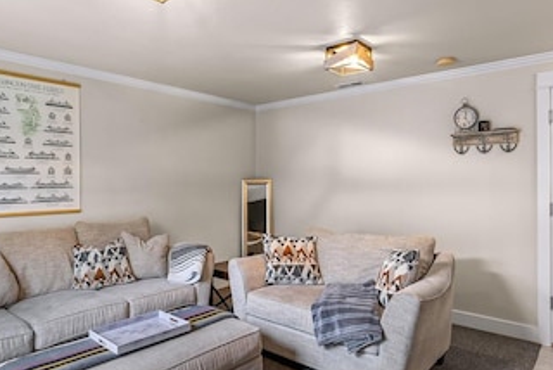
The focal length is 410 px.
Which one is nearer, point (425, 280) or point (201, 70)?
point (425, 280)

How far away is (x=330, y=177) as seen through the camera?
4675 millimetres

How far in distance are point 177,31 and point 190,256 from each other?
1.83 meters

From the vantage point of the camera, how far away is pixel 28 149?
3.21 m

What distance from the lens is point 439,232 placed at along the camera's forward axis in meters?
3.95

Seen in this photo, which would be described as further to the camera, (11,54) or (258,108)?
(258,108)

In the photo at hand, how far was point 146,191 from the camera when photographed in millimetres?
4103

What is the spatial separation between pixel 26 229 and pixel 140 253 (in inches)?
36.2

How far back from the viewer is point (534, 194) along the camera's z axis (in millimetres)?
3481

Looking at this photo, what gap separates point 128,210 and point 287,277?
1.73 m

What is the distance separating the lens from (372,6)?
2.39 m

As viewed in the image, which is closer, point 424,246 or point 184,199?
point 424,246

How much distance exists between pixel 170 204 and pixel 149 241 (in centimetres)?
77

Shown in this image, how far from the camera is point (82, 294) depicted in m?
2.92

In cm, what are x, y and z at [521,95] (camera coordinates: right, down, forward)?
(199, -74, 351)

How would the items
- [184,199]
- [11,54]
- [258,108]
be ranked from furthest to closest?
[258,108] → [184,199] → [11,54]

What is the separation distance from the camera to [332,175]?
15.3ft

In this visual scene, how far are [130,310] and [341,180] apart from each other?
102 inches

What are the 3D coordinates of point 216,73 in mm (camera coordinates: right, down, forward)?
(-570, -1039, 3766)

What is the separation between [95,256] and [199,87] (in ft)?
6.67

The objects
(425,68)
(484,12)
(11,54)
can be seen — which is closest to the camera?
(484,12)

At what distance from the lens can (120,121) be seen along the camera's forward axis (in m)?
3.87

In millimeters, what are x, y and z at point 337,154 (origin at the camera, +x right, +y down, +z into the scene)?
(653, -345, 4605)
